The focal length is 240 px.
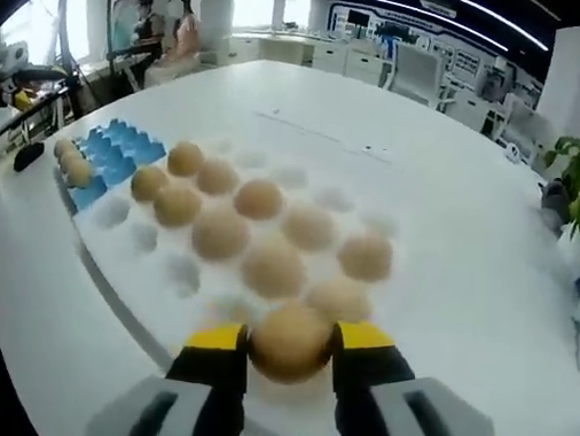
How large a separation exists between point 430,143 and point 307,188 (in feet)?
1.286

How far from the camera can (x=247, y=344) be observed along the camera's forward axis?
0.096 m

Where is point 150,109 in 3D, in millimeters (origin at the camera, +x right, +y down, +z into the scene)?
(-323, -249, 451)

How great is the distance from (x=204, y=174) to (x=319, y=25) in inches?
307.91

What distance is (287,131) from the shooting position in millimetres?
398

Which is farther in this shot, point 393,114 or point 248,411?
point 393,114

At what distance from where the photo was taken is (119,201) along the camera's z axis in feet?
0.657

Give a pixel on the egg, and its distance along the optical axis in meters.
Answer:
[289,340], 0.090 meters

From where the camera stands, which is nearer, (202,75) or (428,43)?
(202,75)

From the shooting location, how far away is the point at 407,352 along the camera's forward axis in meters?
0.156

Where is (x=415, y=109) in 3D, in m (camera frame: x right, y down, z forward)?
(0.414, -0.354, 0.659)

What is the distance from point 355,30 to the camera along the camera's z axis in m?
4.319

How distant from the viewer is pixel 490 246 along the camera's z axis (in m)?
0.253

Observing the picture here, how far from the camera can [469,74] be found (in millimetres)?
4443

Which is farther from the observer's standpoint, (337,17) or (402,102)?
(337,17)

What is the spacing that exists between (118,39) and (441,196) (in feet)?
6.590

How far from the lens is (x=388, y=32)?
156.91 inches

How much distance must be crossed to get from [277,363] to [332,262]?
10.4cm
